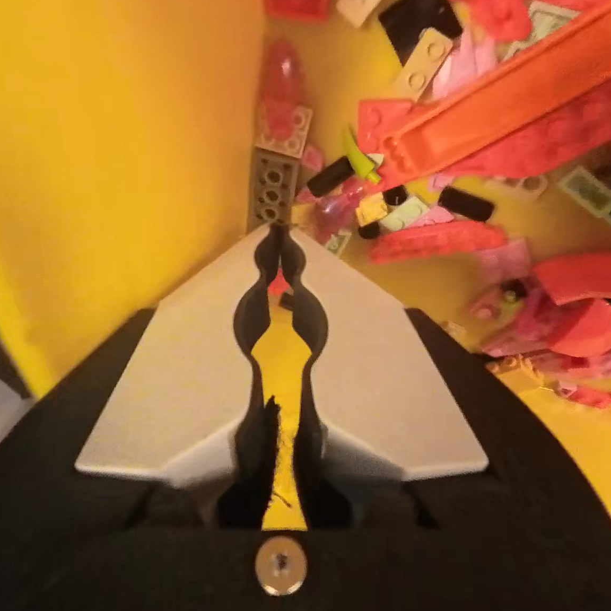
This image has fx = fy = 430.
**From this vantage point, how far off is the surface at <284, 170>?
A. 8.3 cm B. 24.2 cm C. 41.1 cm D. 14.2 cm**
D. 14.2 cm

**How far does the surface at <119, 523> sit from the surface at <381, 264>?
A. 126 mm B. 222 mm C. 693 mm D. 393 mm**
A. 126 mm

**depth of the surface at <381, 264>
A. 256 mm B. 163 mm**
B. 163 mm

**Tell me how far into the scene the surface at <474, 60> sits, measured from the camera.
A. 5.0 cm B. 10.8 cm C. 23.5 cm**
B. 10.8 cm

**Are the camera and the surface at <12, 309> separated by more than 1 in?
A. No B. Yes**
B. Yes

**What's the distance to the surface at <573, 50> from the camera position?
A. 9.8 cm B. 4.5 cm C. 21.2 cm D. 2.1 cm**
A. 9.8 cm

